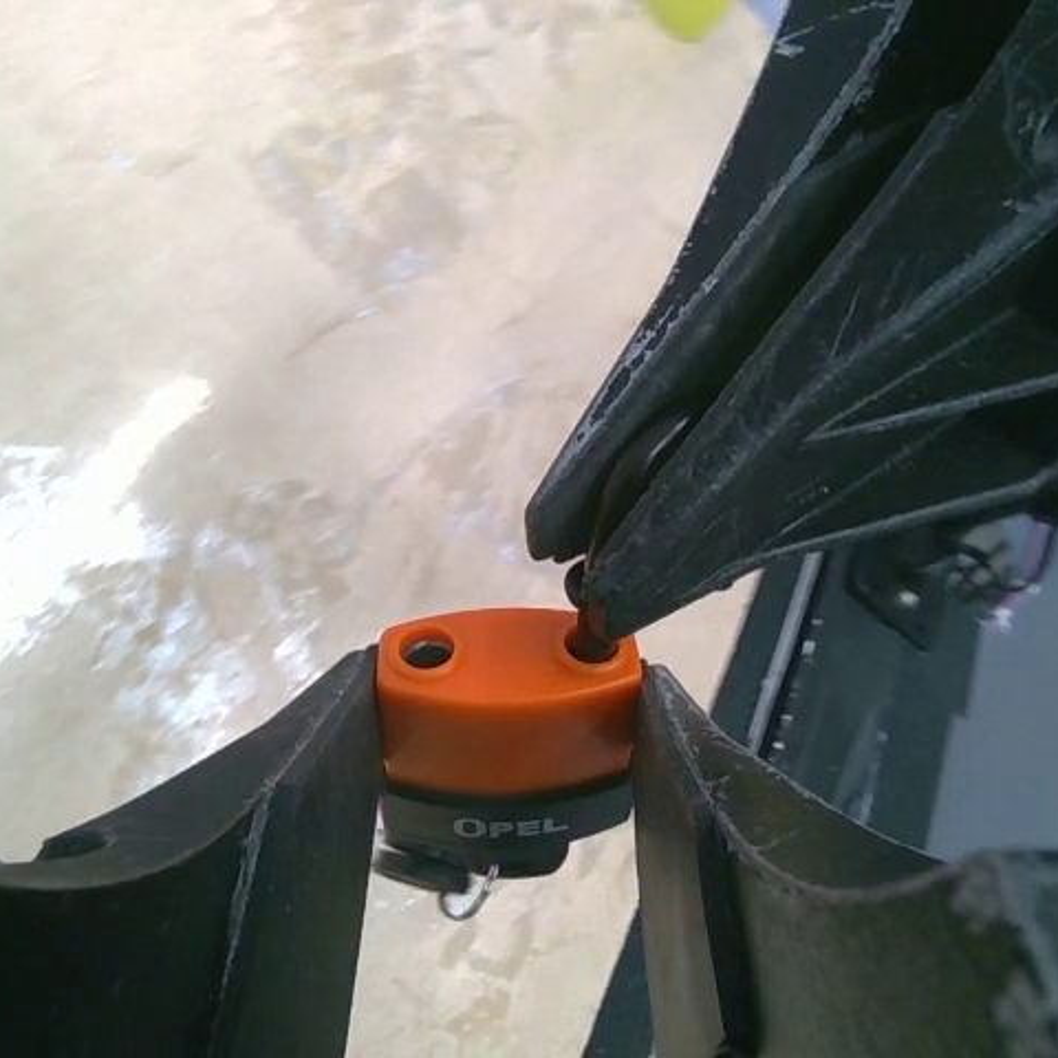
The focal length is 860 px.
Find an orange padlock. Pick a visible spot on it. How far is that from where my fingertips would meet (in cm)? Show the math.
Where the fingertips would meet: pixel (508, 678), depth: about 14.8 cm
Orange padlock: pixel (503, 710), depth: about 12.9 cm
Forward = object depth - fingertip depth = 12.9 - 14.8 = -1.9 cm
Right of the fingertips: about 0.0 cm
Down from the fingertips: about 0.2 cm
Total distance = sqrt(forward^2 + right^2 + down^2) = sqrt((-1.9)^2 + 0.0^2 + 0.2^2) = 1.9 cm
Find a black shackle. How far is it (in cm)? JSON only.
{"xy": [594, 631], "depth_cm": 12.9}
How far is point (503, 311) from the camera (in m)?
0.385
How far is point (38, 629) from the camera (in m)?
0.254
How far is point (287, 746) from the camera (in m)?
0.100
